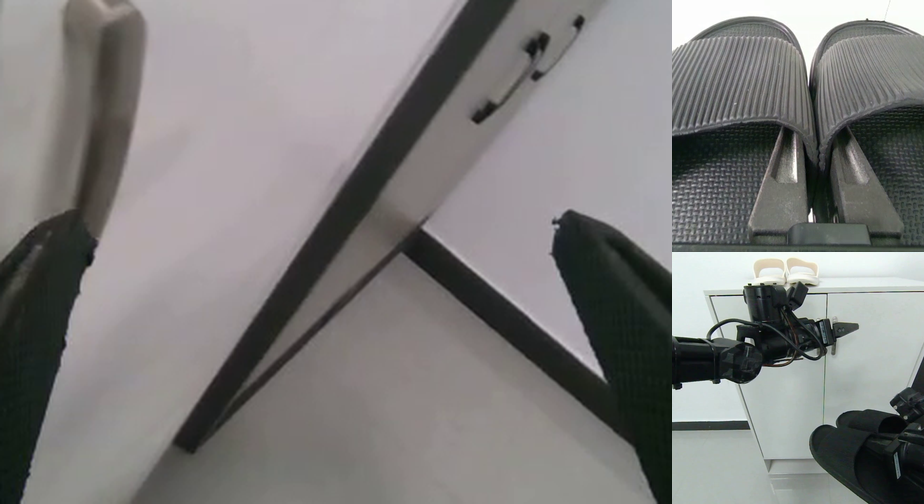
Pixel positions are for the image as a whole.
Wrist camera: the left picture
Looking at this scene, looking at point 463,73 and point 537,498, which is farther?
point 537,498

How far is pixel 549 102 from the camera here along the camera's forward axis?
1.171 m

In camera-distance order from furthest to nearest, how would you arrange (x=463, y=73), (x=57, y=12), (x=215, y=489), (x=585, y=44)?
(x=585, y=44)
(x=215, y=489)
(x=463, y=73)
(x=57, y=12)

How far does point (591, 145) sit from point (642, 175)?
0.336 ft

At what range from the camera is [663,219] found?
117.2cm

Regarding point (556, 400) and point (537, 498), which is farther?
point (556, 400)

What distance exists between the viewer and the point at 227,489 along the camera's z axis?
0.939m

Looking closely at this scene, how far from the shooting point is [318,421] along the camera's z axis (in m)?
1.114

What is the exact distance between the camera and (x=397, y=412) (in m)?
1.214

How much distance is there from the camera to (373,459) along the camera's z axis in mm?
1113

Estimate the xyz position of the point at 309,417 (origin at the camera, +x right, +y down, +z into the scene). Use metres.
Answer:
(-0.051, 0.297, 1.105)

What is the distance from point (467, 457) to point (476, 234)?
45.5 cm

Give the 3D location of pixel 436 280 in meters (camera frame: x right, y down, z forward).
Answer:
(0.226, 0.066, 1.447)

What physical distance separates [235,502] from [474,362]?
2.238 ft

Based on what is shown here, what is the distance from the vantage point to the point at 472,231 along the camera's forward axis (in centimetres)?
134.6

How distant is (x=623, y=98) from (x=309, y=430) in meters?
0.797

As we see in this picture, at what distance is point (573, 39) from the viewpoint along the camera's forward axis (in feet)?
3.412
